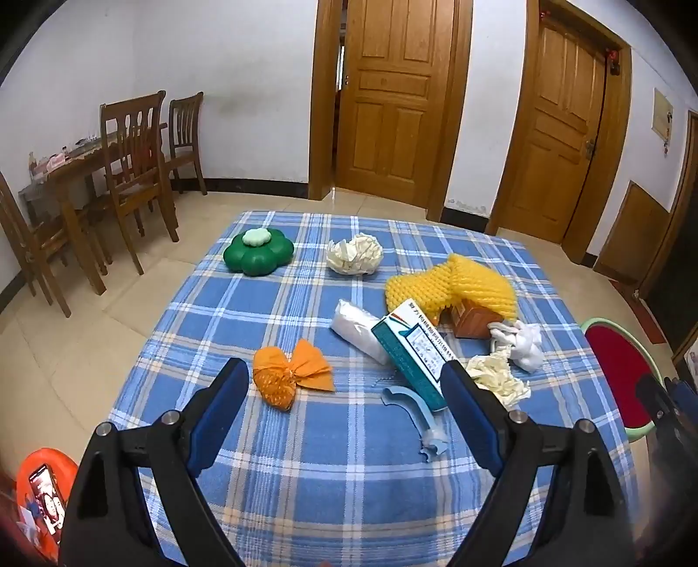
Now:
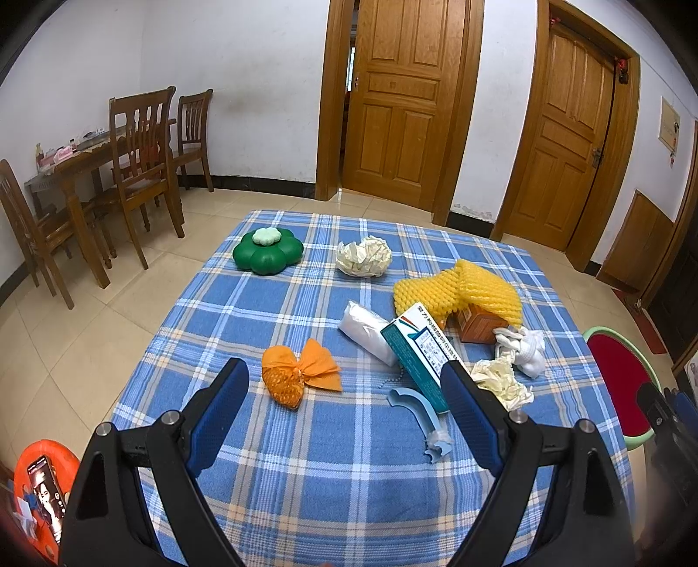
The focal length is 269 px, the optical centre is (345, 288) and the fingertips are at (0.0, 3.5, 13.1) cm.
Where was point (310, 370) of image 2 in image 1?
[302, 370]
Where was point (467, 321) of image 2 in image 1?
[460, 316]
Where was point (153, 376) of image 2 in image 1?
[147, 381]
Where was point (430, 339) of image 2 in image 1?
[422, 336]
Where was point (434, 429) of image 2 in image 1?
[429, 428]
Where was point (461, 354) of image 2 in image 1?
[455, 350]
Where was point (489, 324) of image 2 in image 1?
[483, 318]
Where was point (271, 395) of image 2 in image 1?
[262, 396]
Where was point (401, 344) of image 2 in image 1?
[392, 341]
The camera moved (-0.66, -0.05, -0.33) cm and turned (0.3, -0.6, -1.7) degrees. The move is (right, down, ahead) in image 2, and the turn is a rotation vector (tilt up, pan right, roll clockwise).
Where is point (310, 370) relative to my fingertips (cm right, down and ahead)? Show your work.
In image 1: (302, 370)
Lens distortion: small
Corrected for the turn = (302, 370) rotated by (-0.3, 0.6, 1.7) degrees = (302, 370)
Parallax in x = 302 - 310 = -8 px, too small to triangulate
Estimated depth ~ 21.9 cm
Right of the camera ~ -3.0 cm
Down from the camera ~ 6.9 cm
Offset = (right, down, depth) - fingertips = (-3.0, 6.9, 21.9) - (0.0, 3.5, 13.1) = (-3.0, 3.4, 8.8) cm
Would the fingertips close on that exact spot? no
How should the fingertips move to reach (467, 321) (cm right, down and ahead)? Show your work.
In image 1: (460, 316)
Lens distortion: small
Corrected for the turn = (460, 316) rotated by (-0.3, 0.6, 1.7) degrees = (463, 321)
Parallax in x = 463 - 467 = -4 px, too small to triangulate
Estimated depth ~ 26.1 cm
Right of the camera ~ 12.8 cm
Down from the camera ~ 3.4 cm
Offset = (right, down, depth) - fingertips = (12.8, 3.4, 26.1) - (0.0, 3.5, 13.1) = (12.8, -0.1, 13.0) cm
Would the fingertips close on that exact spot? no
